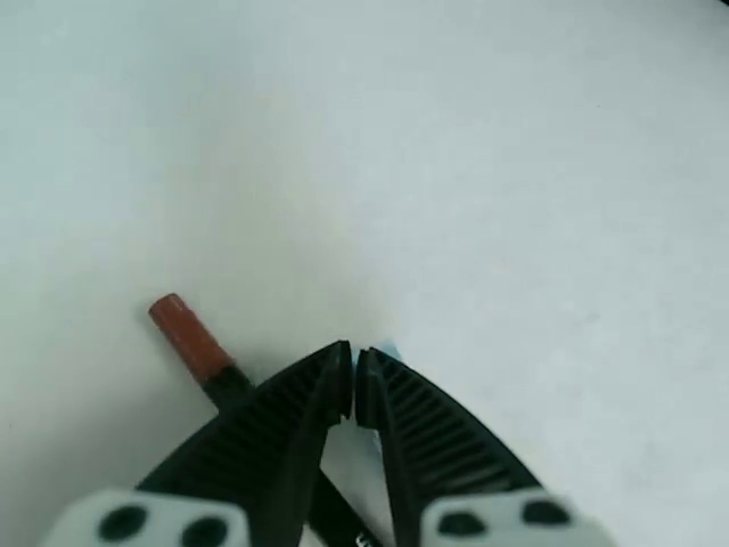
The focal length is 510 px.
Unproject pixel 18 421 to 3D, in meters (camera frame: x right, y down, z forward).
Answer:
(-0.097, 0.040, 0.139)

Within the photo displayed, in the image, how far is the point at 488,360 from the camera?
0.164m

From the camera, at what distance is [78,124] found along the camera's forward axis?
0.170 metres

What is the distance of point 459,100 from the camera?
0.196 metres

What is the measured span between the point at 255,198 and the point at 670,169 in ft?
0.515

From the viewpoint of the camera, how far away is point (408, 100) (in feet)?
0.632

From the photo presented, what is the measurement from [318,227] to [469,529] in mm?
116

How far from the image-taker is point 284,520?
0.292ft

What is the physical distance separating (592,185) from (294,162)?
11.0 cm

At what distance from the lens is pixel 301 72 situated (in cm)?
19.0

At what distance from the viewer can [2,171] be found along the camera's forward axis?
16.1cm

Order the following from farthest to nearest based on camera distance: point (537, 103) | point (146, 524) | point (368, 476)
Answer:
point (537, 103) > point (368, 476) > point (146, 524)

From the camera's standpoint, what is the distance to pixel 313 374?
12.0cm

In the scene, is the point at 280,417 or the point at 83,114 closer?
the point at 280,417

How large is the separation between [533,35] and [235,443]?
7.73 inches

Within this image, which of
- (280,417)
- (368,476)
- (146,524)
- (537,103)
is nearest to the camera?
(146,524)

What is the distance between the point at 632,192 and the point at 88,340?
0.191 metres

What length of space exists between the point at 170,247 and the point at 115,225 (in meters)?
0.018

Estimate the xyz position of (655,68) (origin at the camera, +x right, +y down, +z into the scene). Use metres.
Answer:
(0.116, -0.086, 0.216)

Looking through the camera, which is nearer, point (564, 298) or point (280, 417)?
point (280, 417)

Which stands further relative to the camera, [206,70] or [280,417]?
[206,70]

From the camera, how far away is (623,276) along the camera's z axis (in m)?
0.181

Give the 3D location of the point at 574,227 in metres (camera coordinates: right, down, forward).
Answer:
(0.071, -0.017, 0.185)
